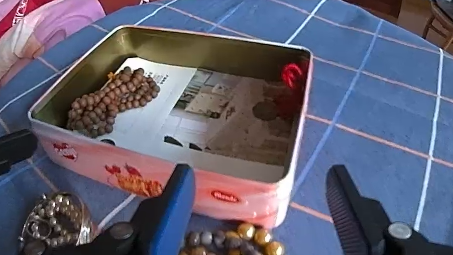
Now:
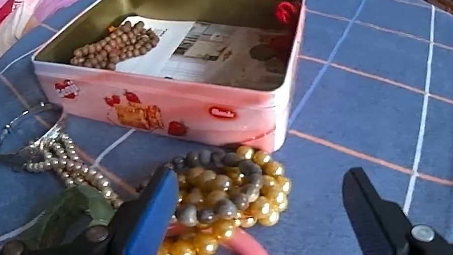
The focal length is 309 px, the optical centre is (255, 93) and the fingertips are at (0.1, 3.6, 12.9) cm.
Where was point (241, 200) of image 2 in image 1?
out of view
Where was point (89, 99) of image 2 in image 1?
[88, 164]
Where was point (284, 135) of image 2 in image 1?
[285, 212]
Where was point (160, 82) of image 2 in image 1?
[162, 159]
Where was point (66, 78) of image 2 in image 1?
[64, 141]
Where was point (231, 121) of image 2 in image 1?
[233, 204]
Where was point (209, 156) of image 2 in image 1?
[211, 238]
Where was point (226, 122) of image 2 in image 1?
[228, 204]
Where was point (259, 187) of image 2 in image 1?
out of view
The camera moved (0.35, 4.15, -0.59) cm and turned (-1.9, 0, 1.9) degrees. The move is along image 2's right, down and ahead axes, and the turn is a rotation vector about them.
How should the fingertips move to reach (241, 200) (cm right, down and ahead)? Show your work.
Match in image 1: out of view, so can't triangulate
Estimated depth ≈ 13.1 cm
Right of the camera ≈ -0.6 cm
Down from the camera ≈ 4.7 cm
Offset = (right, down, depth) - fingertips = (-0.6, 4.7, 13.1) - (0.1, 3.6, 12.9) = (-0.7, 1.1, 0.2) cm
Is that point where the fingertips would close? maybe
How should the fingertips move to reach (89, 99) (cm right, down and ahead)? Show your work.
Match in image 1: (88, 164)
Lens distortion: too large to triangulate
Estimated depth ≈ 19.4 cm
Right of the camera ≈ -11.7 cm
Down from the camera ≈ 0.4 cm
Offset = (right, down, depth) - fingertips = (-11.7, 0.4, 19.4) - (0.1, 3.6, 12.9) = (-11.8, -3.2, 6.5) cm
Is that point where the fingertips would close? no
